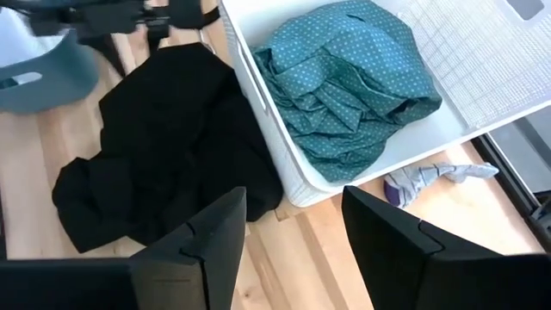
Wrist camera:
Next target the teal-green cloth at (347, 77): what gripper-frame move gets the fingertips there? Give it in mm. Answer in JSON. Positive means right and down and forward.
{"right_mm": 93, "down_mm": -17, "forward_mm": 318}
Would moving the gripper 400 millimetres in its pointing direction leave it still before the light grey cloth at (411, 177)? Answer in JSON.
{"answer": false}
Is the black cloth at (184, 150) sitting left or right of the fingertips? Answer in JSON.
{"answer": "left"}
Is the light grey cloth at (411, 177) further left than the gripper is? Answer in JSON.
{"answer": false}
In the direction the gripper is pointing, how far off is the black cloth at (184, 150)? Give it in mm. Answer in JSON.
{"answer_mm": 263}
